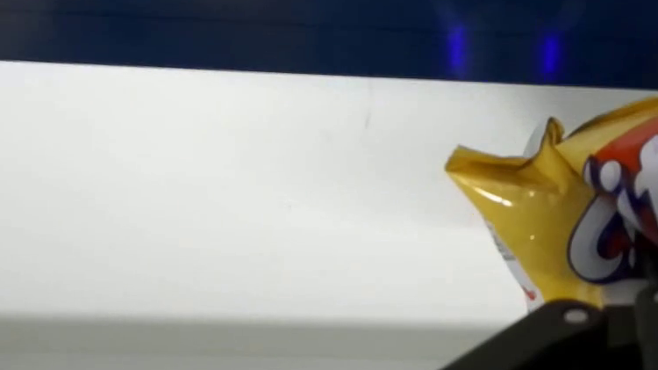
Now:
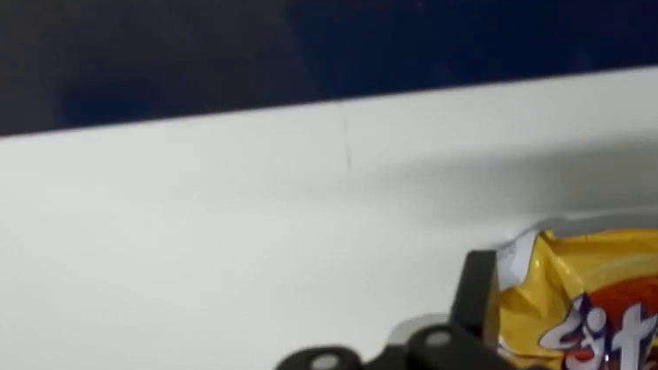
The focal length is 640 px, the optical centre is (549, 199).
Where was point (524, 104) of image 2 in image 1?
[521, 97]
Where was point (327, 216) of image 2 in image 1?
[339, 158]
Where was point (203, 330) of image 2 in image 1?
[211, 231]
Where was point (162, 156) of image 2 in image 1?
[209, 92]
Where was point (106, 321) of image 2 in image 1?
[126, 212]
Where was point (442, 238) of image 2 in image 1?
[434, 188]
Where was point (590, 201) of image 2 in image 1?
hidden
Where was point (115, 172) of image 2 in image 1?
[165, 99]
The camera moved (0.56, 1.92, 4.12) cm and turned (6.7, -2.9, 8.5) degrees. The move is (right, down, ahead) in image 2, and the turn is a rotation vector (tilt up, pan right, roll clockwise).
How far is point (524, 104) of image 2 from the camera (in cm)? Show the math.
Match in image 1: (521, 97)
Lens distortion: small
Without the rotation = (521, 97) rotated by (-6.7, 2.9, -8.5) degrees = (544, 175)
Disparity in y = 175 − 104 = 71 px
Pixels from centre = 175 − 199 = -24 px
Depth = (focal length × move down − pixels from centre × move ahead) / disparity = (640 × 1.92 − (-24) × 4.12) / 71 = (1228.8 − (-98.88)) / 71 = 1327.68 / 71 = 18.7 cm
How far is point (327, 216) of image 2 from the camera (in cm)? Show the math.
Match in image 1: (339, 158)
Lens distortion: small
Without the rotation = (339, 158) rotated by (-6.7, 2.9, -8.5) degrees = (376, 261)
Disparity in x = 376 − 327 = 49 px
Pixels from centre = 376 − 549 = -173 px
Depth = (focal length × move right − pixels from centre × move ahead) / disparity = (640 × 0.56 − (-173) × 4.12) / 49 = (358.4 − (-712.76)) / 49 = 1071.16 / 49 = 21.9 cm
